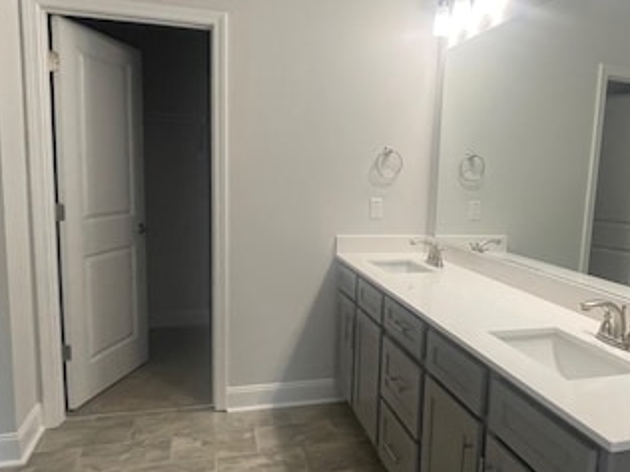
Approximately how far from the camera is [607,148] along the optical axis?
169cm

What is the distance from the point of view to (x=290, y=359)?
2.94 meters

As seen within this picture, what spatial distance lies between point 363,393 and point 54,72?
81.8 inches

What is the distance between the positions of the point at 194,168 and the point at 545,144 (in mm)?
3093

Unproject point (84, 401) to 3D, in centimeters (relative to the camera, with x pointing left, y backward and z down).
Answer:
(119, -297, 88)

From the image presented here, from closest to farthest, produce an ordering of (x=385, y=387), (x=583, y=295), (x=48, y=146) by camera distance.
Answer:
1. (x=583, y=295)
2. (x=385, y=387)
3. (x=48, y=146)

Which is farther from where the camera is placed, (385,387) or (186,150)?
(186,150)

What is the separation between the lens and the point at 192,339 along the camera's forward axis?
4131mm

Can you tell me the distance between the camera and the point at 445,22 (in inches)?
105

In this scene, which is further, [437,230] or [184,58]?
[184,58]

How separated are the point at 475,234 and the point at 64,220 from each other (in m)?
2.01

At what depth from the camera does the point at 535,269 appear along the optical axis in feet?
6.53

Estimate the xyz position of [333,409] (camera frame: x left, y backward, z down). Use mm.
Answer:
(-128, -2904, 961)

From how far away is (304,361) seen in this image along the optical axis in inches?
116

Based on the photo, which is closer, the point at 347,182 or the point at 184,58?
the point at 347,182

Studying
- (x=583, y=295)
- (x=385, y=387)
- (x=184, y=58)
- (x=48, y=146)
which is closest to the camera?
(x=583, y=295)

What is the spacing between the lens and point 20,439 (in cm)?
247

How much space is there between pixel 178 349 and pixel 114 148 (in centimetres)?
154

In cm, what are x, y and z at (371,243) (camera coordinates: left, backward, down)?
(-34, -291, 4)

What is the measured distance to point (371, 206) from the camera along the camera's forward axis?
289 centimetres

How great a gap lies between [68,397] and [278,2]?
89.4 inches

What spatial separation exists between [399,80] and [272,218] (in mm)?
1016

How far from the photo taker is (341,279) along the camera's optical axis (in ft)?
9.17
